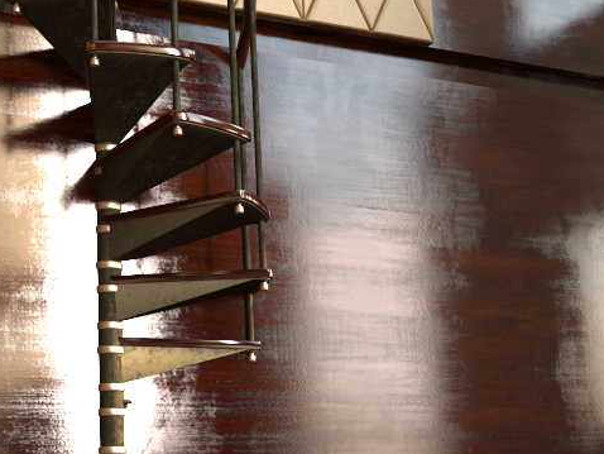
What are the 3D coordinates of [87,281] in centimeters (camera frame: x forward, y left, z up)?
(300, 58, -15)

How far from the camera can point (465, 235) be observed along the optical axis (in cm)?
370

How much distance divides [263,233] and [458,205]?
89cm

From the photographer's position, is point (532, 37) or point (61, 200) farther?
point (532, 37)

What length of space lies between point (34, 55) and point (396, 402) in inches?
58.1

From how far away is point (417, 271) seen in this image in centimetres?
357

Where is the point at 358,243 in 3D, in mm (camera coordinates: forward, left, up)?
(3477, -170, -51)

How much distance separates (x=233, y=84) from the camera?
295 centimetres

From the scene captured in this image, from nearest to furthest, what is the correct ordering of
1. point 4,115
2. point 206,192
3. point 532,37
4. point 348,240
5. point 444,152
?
point 4,115 → point 206,192 → point 348,240 → point 444,152 → point 532,37

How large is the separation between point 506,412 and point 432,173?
2.61ft

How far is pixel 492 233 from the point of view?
3759 millimetres

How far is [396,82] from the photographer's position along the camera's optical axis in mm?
3699

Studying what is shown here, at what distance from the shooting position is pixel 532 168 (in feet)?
12.8

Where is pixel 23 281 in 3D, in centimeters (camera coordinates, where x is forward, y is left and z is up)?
(290, 73, -14)

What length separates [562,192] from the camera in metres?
3.96

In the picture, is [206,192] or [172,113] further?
[206,192]

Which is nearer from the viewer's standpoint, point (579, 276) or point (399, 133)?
point (399, 133)

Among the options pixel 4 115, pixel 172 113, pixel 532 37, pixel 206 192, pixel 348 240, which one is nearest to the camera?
pixel 172 113

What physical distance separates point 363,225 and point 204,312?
2.06 feet

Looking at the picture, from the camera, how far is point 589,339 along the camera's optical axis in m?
3.87

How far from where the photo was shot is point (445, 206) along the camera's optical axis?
3.68 metres

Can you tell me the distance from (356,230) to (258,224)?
1.65ft

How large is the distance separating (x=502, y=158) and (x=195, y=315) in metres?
1.29
